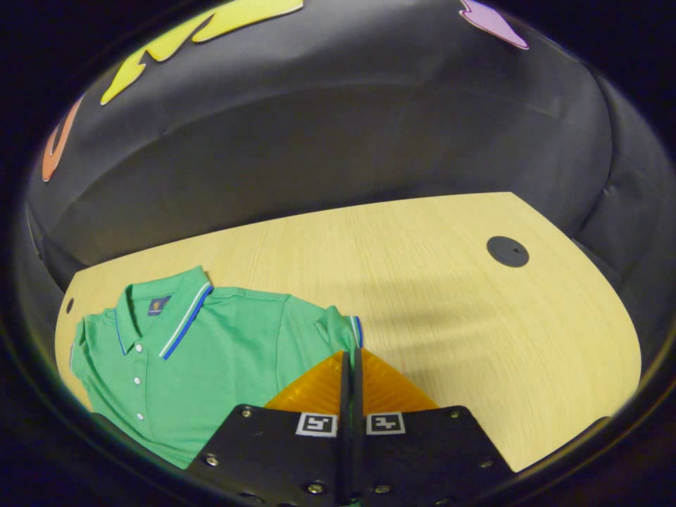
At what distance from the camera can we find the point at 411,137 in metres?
0.245

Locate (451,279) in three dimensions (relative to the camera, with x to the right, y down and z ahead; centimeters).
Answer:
(10.1, 2.6, 18.3)

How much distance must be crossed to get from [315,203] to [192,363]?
0.883ft

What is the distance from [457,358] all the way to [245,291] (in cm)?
19.9

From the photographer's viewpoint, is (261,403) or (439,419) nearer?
(439,419)

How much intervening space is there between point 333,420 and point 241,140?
11.86 inches

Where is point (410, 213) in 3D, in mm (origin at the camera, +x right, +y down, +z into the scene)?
(91, -57, 272)

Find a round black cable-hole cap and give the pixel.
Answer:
[508, 251]

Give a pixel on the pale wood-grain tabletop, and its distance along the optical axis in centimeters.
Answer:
[434, 282], 18.5 centimeters

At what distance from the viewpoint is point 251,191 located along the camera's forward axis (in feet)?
0.921

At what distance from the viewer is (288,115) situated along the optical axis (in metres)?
0.211

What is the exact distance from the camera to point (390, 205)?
0.293 metres

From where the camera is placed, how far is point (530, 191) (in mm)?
297

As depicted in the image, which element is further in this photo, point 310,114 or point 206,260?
point 206,260

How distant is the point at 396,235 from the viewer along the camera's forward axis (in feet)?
0.794

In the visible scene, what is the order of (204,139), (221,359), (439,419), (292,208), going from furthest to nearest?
(292,208) → (204,139) → (221,359) → (439,419)

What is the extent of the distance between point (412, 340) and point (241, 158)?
0.288 meters

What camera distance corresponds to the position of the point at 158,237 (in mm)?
304

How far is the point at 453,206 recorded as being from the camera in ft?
0.900
